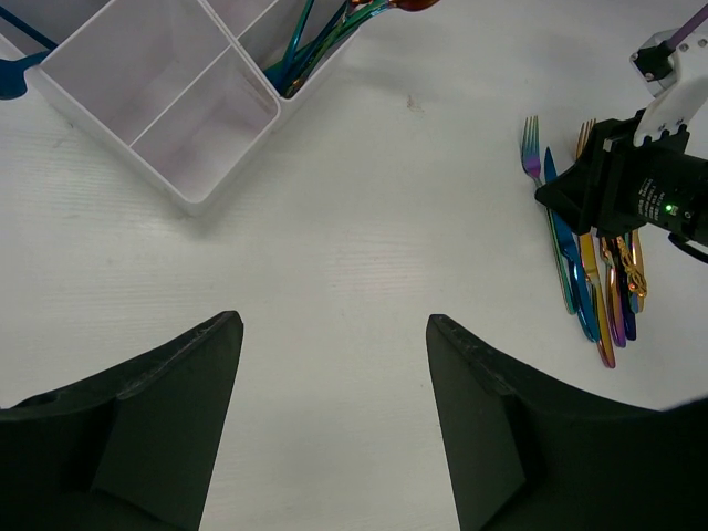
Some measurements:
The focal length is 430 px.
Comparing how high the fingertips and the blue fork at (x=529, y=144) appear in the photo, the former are lower.
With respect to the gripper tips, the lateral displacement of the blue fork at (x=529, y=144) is 19 cm right.
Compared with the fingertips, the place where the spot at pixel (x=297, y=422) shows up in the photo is lower.
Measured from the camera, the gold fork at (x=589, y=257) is 46 cm away.
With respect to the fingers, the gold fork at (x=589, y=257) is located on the right.
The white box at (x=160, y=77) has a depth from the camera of 33 cm.
